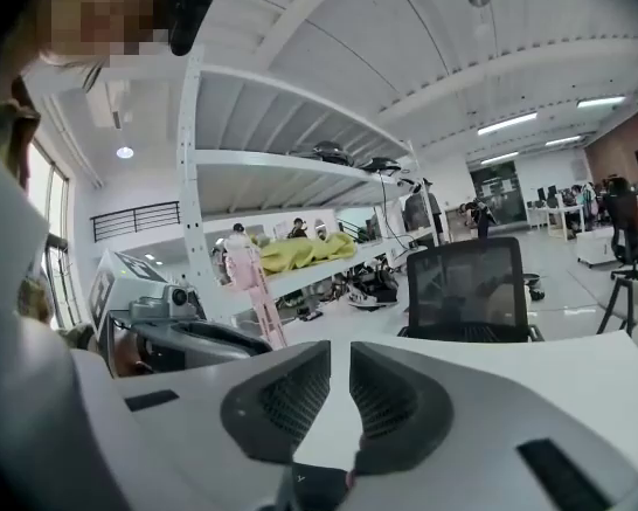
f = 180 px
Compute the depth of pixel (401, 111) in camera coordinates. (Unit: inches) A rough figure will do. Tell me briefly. The camera is separated from pixel (401, 111) by 75 in.
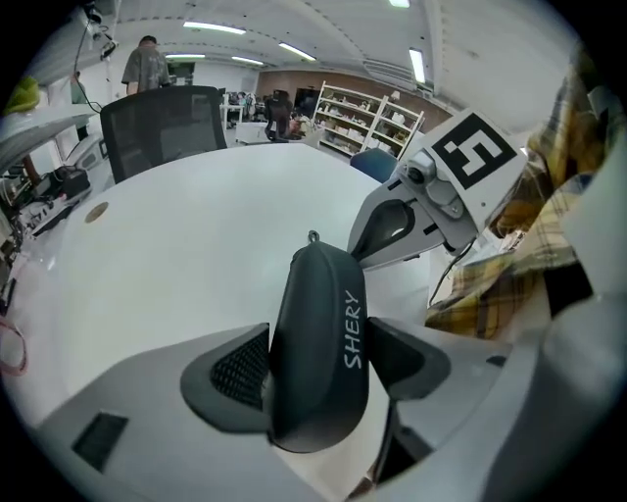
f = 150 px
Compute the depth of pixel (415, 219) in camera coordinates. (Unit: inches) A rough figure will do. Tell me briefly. The camera is separated from pixel (415, 219) by 5 in.
